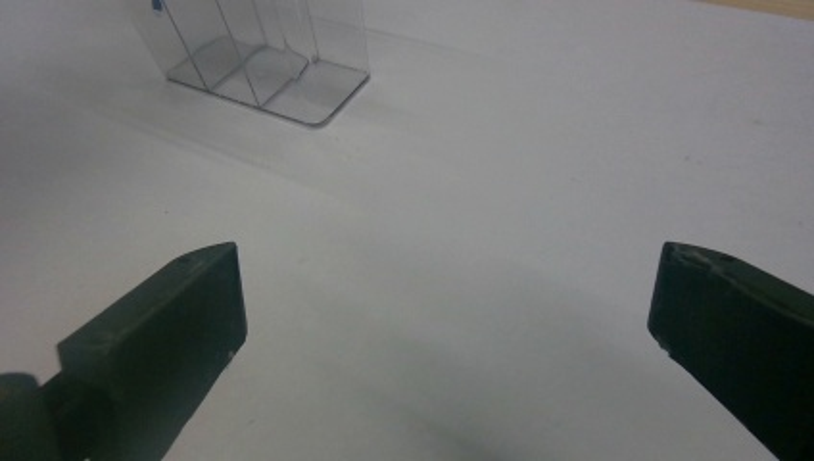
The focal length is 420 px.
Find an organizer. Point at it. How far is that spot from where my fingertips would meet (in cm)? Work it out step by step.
Where the fingertips would meet: at (439, 254), depth ≈ 11.2 cm
Organizer: at (273, 52), depth ≈ 20.1 cm
Forward = object depth - fingertip depth = 20.1 - 11.2 = 8.9 cm
Right of the fingertips ≈ -7.3 cm
Down from the fingertips ≈ -9.2 cm
Straight-line distance = sqrt(forward^2 + right^2 + down^2) = sqrt(8.9^2 + (-7.3)^2 + (-9.2)^2) = 14.7 cm
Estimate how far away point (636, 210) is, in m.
0.189
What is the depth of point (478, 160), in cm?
21.2
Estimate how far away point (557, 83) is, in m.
0.247
